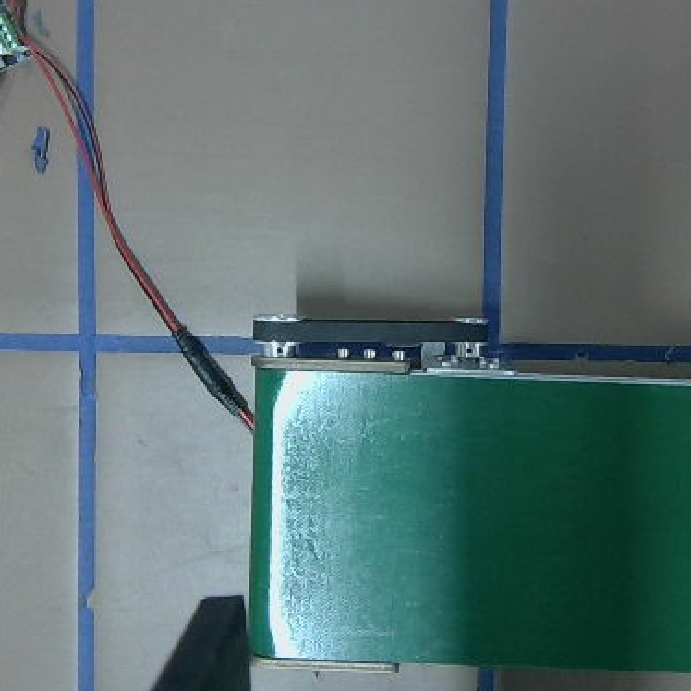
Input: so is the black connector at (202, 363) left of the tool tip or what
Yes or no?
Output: Yes
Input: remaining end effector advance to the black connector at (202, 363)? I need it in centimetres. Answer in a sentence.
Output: The forward offset of the black connector at (202, 363) from the gripper's fingertips along the tool axis is 34.3 centimetres.
